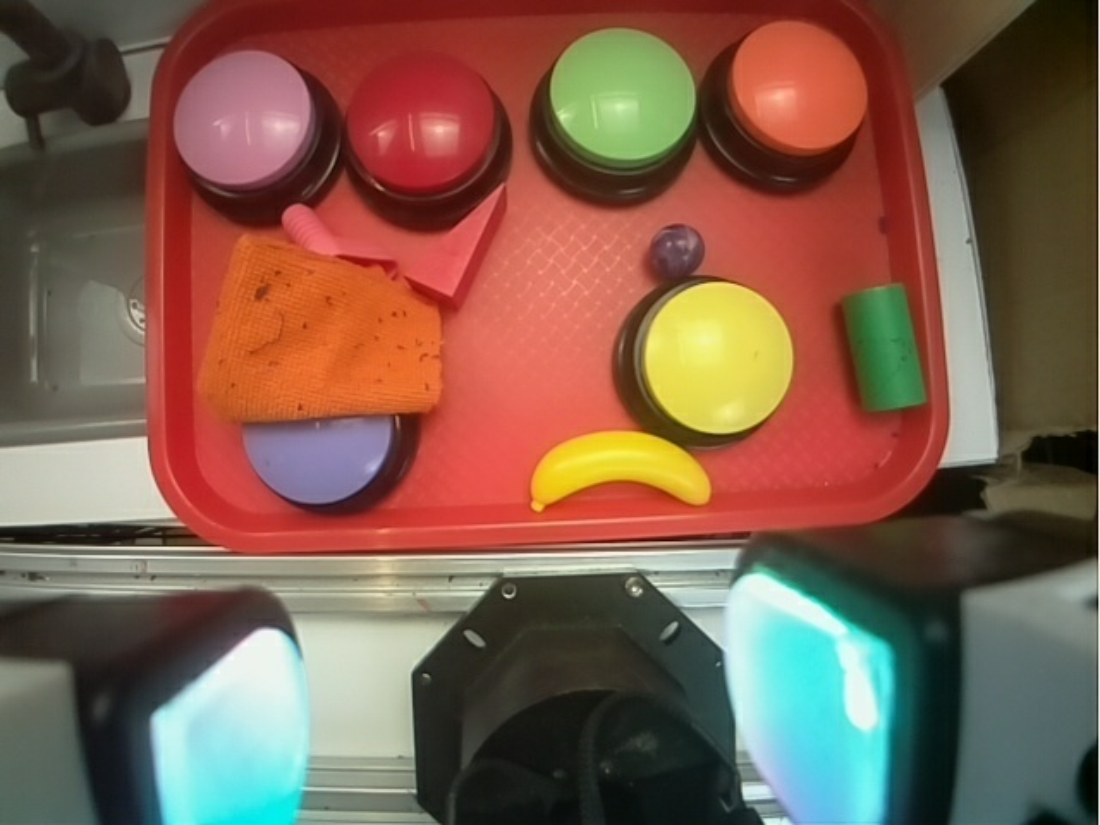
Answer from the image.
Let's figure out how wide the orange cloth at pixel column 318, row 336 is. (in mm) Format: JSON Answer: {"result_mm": 67}
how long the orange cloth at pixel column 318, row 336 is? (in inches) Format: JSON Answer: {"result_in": 3.8}
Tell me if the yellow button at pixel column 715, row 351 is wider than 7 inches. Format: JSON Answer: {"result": false}
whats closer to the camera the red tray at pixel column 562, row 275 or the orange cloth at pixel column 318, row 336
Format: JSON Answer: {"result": "orange cloth"}
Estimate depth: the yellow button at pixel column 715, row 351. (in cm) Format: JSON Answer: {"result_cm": 25.8}
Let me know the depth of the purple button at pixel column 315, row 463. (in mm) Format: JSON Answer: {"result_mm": 259}
